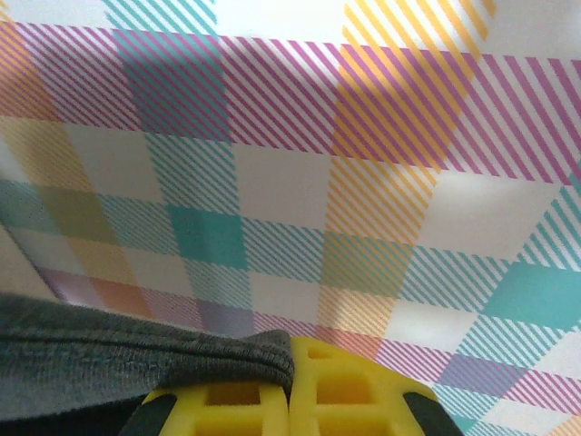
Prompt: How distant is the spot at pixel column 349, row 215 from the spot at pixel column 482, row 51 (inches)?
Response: 6.5

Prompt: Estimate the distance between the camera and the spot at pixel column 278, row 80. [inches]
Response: 10.3

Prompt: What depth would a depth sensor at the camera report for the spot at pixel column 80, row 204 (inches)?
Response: 16.6

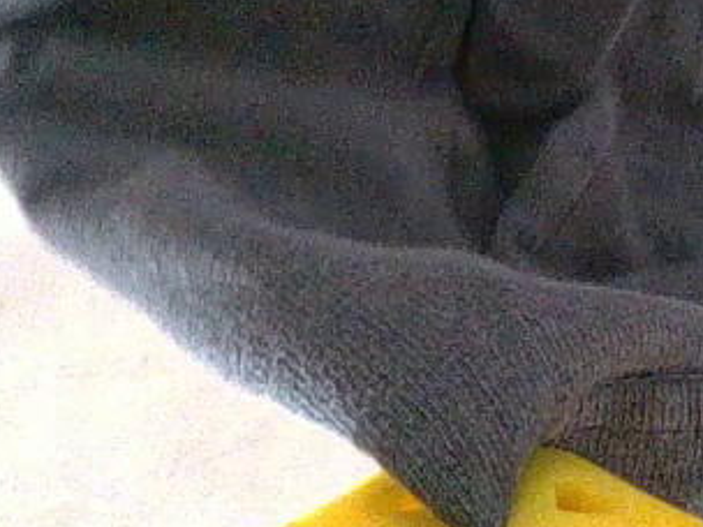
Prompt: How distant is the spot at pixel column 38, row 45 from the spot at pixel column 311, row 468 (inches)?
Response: 5.5

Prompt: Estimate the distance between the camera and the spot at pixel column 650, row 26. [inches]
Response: 9.3

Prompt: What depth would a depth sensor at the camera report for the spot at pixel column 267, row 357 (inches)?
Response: 3.5

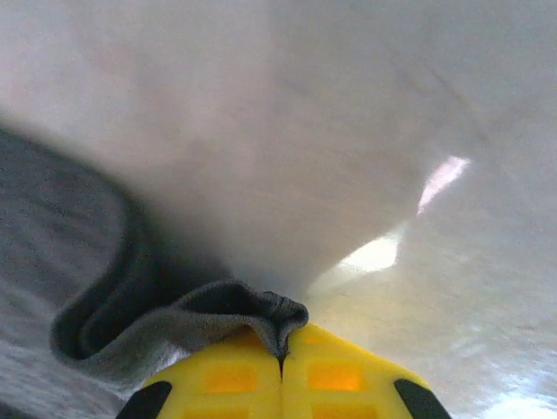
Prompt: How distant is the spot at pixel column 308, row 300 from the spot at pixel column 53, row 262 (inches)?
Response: 3.1

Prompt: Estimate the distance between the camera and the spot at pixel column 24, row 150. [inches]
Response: 3.1

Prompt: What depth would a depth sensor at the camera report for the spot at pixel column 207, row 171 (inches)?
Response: 2.8

